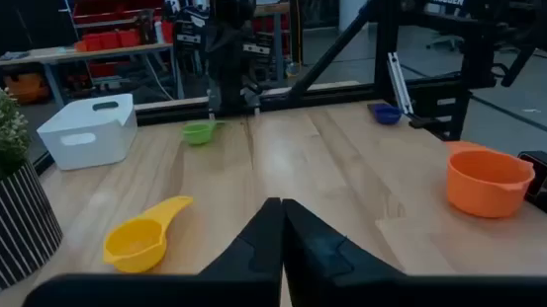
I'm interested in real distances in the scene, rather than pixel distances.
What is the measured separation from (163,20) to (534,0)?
99.67 inches

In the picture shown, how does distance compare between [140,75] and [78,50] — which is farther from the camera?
[140,75]

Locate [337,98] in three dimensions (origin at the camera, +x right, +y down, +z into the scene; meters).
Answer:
(0.155, -0.134, 0.790)

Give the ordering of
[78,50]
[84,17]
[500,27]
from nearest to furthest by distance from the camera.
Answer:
[500,27]
[78,50]
[84,17]

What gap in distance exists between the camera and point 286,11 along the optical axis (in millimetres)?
2732

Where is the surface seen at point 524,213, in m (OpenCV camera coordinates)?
(0.295, 0.071, 0.385)

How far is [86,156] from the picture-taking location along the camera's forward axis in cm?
56.2

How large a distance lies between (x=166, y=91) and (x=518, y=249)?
3.293 meters

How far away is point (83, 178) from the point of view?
1.776 feet

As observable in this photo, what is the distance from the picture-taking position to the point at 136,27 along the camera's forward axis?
2.641 meters

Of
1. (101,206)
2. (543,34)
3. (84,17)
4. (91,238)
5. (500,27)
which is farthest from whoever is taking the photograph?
(84,17)

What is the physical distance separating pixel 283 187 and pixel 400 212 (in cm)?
16.1

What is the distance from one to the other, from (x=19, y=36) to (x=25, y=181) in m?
3.646

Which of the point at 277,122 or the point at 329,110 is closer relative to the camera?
the point at 277,122

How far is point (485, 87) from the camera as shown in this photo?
0.815 m

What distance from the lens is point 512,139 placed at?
2268mm

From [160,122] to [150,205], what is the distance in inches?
13.90

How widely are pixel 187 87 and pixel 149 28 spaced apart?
72.9cm

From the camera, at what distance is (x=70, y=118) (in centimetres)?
58.4

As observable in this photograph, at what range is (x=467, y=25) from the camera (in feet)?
2.506

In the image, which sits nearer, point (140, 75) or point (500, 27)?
point (500, 27)

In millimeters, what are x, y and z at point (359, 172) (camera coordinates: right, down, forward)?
(130, 29, 495)

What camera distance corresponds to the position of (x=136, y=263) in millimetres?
322
